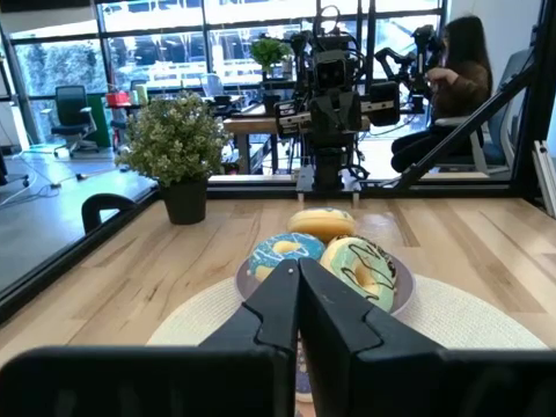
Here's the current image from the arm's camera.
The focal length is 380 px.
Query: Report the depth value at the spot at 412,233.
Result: The camera is 58.8 cm from the spot at 412,233.
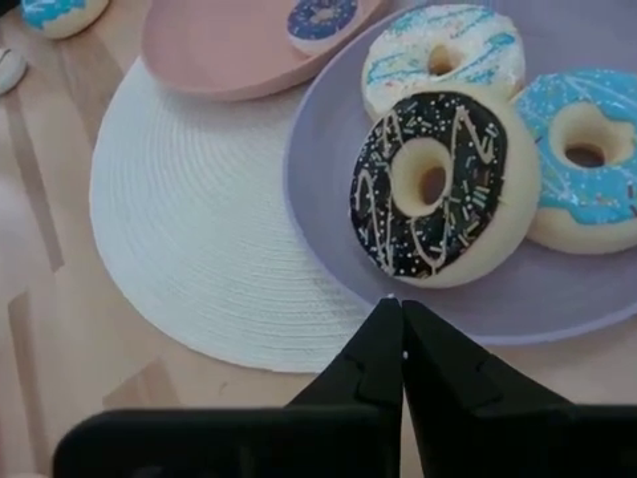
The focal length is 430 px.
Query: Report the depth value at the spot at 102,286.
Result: The camera is 26.1 cm from the spot at 102,286.
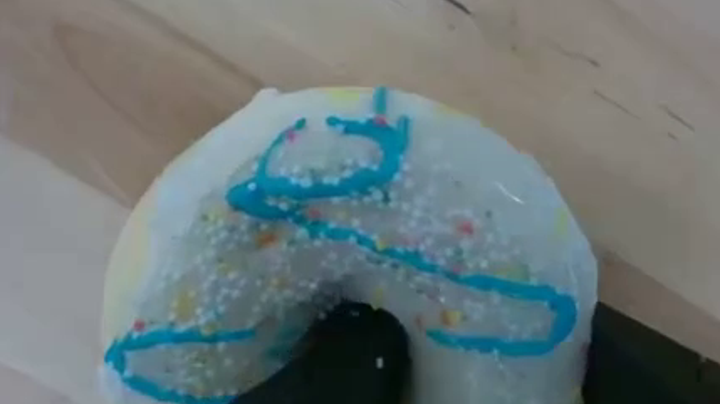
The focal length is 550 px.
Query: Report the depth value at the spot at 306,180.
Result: The camera is 7.5 cm from the spot at 306,180.
